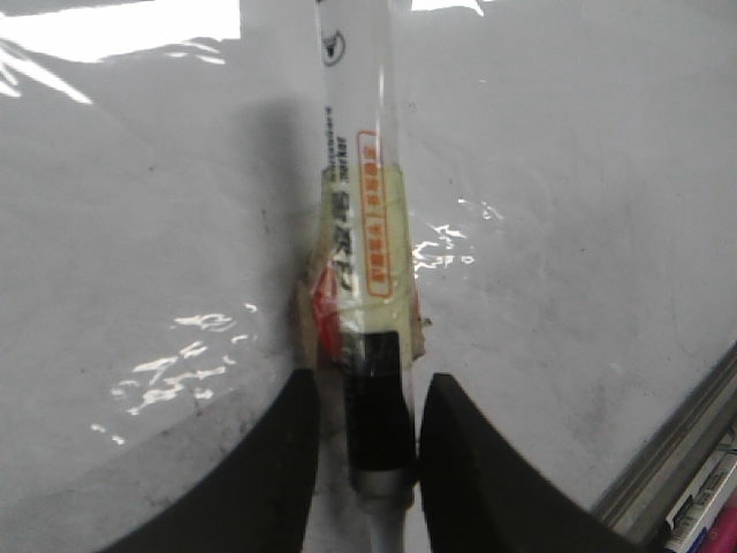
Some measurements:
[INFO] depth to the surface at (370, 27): 11cm
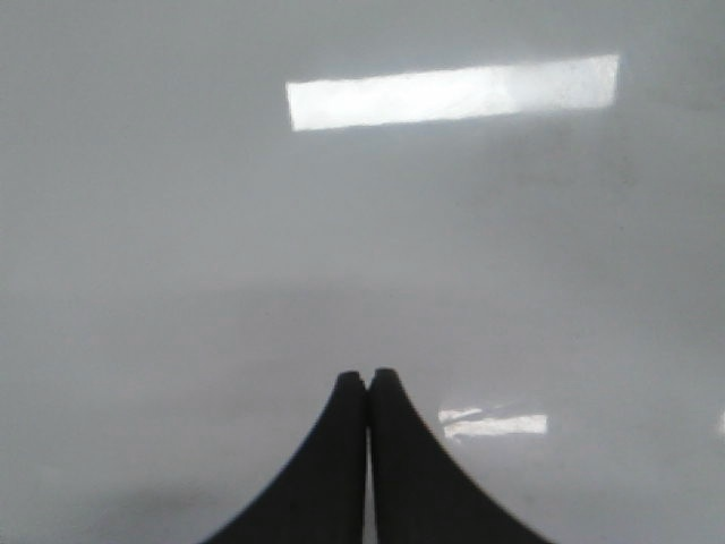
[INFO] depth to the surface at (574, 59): 19cm
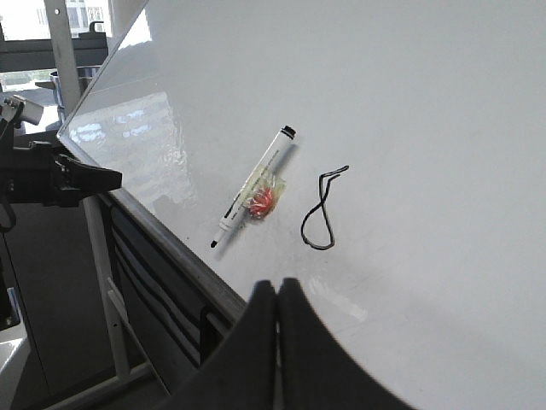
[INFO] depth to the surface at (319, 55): 45cm
